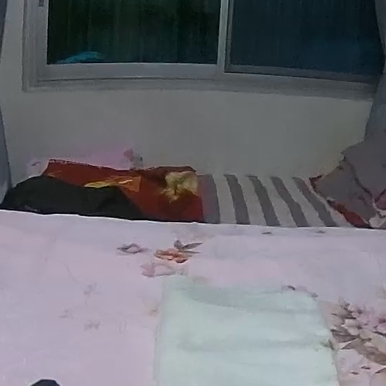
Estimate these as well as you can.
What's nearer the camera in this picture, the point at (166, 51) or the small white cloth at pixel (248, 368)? In the comparison between the point at (166, 51) and the small white cloth at pixel (248, 368), the closer to the camera is the small white cloth at pixel (248, 368).
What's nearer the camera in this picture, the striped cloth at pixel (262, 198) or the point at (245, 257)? In the comparison between the striped cloth at pixel (262, 198) and the point at (245, 257), the closer to the camera is the point at (245, 257).
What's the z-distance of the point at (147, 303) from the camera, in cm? In this image, the depth of the point at (147, 303) is roughly 64.3 centimeters.
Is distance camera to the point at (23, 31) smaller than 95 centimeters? no
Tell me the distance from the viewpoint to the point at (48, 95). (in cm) The depth of the point at (48, 95) is 224.7 centimeters.
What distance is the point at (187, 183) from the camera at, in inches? The point at (187, 183) appears at a camera distance of 66.8 inches.
